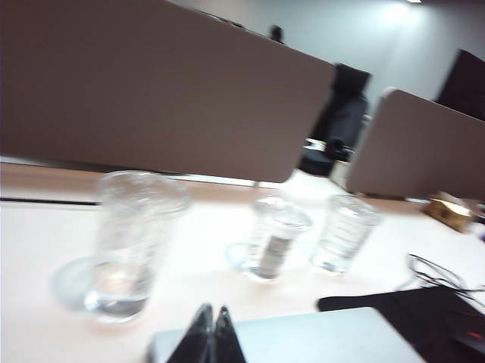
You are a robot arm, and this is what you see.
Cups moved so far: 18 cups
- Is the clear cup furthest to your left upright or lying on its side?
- Upright
- Need depth of the coffee cup at pixel (274, 240) from the camera.
- 49.0 centimetres
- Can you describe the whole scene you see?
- I see a white table with three clear cups standing on it and a flat, pale object near my dark gripper. Brownish-grey panels rise behind the table, and a black item and some thin dark cables lie to the right. The picture is bright and a little blurry.
- What lateral offset do the fingertips have to make up to be aligned with the coffee cup at pixel (274, 240)?
- 4.3 centimetres right
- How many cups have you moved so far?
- 18 cups
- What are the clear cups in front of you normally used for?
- They are normally used for holding drinks.
